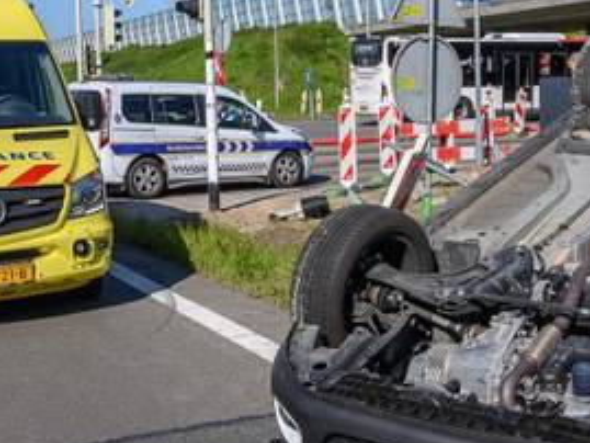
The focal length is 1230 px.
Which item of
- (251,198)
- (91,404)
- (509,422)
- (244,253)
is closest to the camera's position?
(509,422)

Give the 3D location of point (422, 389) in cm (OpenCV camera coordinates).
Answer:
(42, 56, 409)

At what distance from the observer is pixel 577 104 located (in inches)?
263

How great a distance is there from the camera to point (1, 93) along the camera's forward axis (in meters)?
9.16

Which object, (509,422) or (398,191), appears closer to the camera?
(509,422)

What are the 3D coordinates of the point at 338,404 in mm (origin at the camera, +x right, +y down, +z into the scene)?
(138, 577, 3881)

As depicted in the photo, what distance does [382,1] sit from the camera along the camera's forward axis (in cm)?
4371

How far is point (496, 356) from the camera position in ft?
13.7

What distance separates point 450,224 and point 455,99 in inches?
151

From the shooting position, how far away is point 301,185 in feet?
62.9

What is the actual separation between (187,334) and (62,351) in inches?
32.8

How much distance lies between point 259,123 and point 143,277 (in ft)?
27.5

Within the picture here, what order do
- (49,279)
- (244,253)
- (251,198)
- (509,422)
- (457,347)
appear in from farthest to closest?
(251,198) > (244,253) > (49,279) > (457,347) > (509,422)

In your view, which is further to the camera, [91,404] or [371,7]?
[371,7]

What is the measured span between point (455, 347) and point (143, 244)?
323 inches

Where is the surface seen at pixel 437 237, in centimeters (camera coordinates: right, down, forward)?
(65, 7, 562)

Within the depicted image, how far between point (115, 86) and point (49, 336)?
10.3 m

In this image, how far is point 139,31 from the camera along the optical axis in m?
78.9

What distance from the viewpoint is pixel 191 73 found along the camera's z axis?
6290cm

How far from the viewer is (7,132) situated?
8714 mm

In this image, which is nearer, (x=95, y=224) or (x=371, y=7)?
(x=95, y=224)

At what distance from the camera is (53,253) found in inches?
326

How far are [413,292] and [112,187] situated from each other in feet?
45.5
